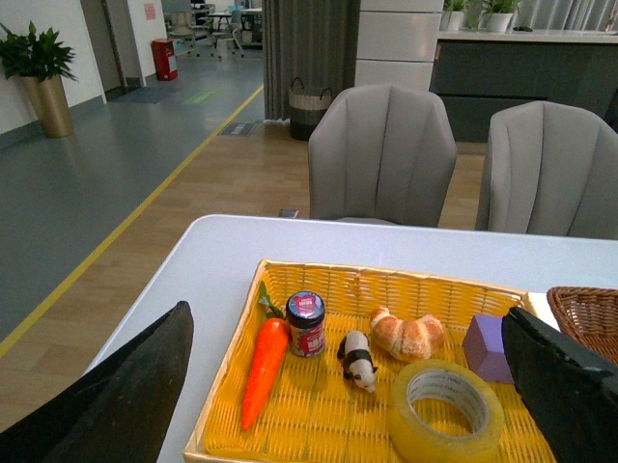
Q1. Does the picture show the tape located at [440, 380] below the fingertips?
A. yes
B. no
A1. A

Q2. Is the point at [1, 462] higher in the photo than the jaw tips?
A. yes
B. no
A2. B

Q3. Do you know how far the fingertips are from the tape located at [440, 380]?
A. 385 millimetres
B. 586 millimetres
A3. A

